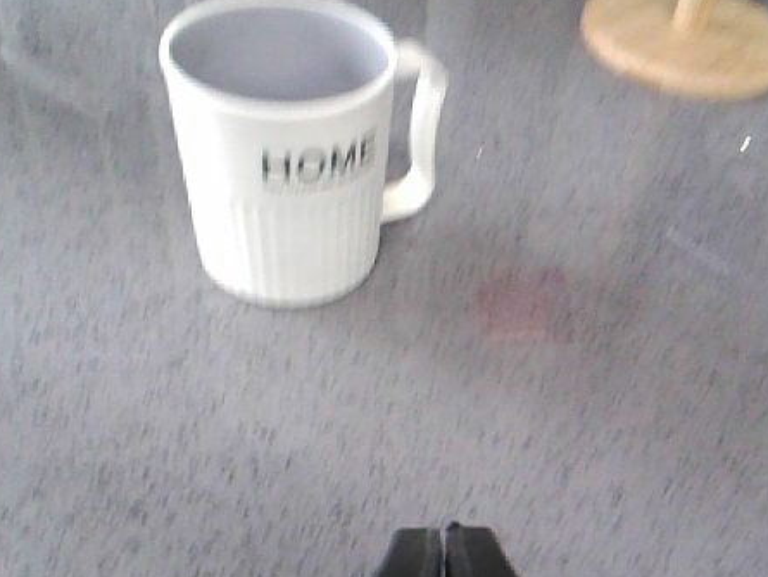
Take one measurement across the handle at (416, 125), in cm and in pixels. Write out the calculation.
Real span ≈ 6.5 cm
Endpoints: (408, 217), (424, 48)
Apparent span = √((424 - 408)² + (217 - 48)²) = 170 px
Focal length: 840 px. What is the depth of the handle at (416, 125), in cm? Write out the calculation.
Distance from the camera = focal length · real span / apparent span = 840 · 6.5 / 170 = 32.1 cm
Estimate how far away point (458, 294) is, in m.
0.336
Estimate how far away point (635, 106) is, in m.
0.434
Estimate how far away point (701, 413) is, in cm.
31.0
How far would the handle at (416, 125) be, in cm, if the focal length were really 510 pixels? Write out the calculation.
Distance from the camera = focal length · real span / apparent span = 510 · 6.5 / 170 = 19.5 cm
